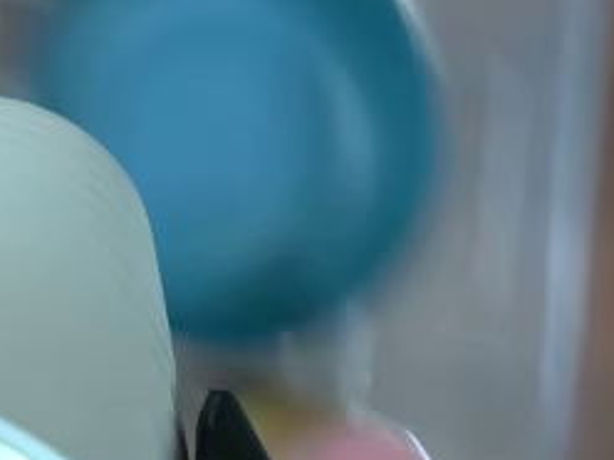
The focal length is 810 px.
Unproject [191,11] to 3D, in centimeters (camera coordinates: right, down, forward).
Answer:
(-5.7, -10.9, 39.0)

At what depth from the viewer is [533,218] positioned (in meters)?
0.522

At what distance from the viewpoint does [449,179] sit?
1.621 ft

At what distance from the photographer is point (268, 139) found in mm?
416

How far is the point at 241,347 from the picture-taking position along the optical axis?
402mm

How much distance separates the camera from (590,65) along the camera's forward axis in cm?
53.9

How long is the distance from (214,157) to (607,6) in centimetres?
30.0

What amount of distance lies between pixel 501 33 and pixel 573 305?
17.6 cm

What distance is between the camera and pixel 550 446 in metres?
0.532

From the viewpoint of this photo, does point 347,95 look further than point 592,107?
No

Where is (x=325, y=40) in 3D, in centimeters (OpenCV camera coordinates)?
(0.9, -9.7, 41.0)

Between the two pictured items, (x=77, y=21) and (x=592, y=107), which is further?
(x=592, y=107)

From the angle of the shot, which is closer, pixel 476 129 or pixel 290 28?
pixel 290 28

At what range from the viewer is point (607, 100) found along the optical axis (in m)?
0.545

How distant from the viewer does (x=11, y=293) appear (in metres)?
0.074

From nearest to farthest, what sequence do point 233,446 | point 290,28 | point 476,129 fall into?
point 233,446 < point 290,28 < point 476,129

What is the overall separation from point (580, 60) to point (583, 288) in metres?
0.144

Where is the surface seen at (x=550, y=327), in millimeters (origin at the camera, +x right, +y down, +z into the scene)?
(147, 58, 530)

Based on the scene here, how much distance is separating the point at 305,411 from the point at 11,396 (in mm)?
400

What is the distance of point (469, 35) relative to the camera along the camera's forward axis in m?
0.498

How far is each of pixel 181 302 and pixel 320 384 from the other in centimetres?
10.8

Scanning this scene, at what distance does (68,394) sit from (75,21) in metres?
0.348

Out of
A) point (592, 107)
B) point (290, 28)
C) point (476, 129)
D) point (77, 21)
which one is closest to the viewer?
point (77, 21)
